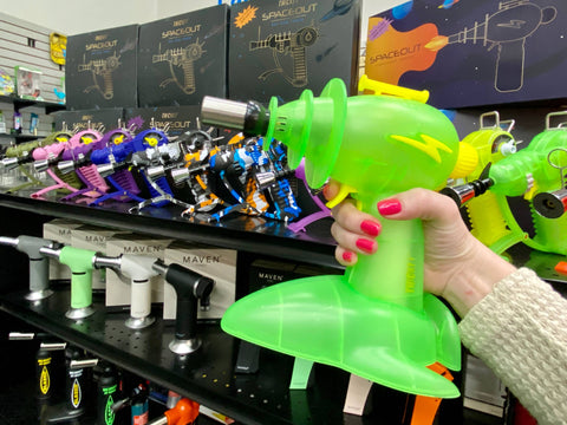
(1) need width of the product box near (x=183, y=58)
a: 0.254 m
b: 0.119 m
Solution: a
(2) Say the depth of the product box near (x=183, y=58).
a: 0.980 m
b: 0.611 m
c: 1.571 m
d: 0.381 m
Solution: a
